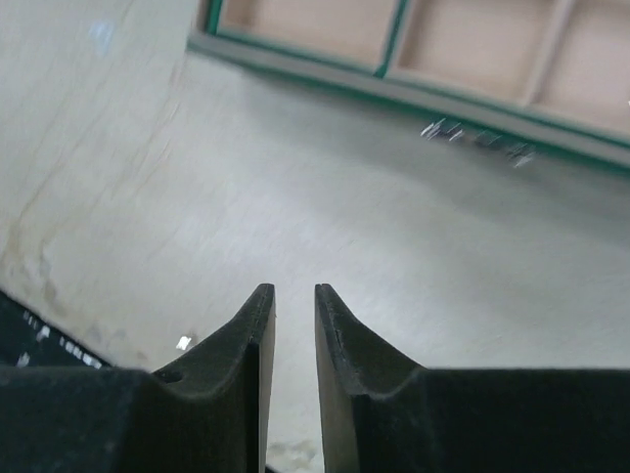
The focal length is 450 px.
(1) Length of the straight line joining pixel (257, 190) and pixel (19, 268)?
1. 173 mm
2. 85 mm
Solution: 1. 173 mm
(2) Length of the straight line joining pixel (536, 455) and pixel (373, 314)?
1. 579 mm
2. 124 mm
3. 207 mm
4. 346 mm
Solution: 3. 207 mm
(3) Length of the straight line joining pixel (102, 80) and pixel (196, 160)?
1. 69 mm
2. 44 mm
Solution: 1. 69 mm
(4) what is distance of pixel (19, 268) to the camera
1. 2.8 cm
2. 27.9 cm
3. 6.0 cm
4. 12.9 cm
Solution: 2. 27.9 cm
